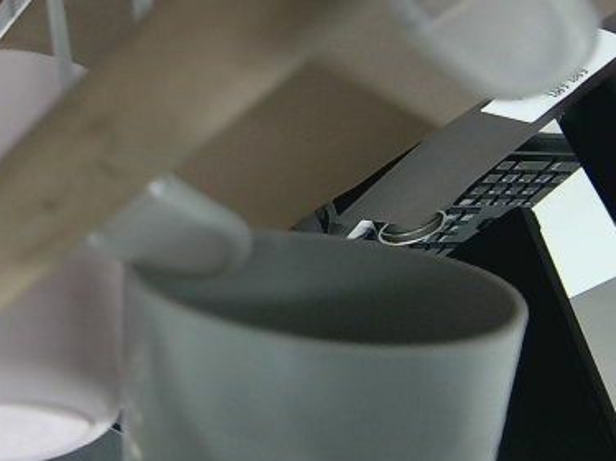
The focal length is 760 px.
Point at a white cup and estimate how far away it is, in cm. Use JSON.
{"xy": [315, 392], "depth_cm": 10.5}
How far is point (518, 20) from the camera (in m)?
0.098
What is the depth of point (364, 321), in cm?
15.8
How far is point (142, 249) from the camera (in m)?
0.131
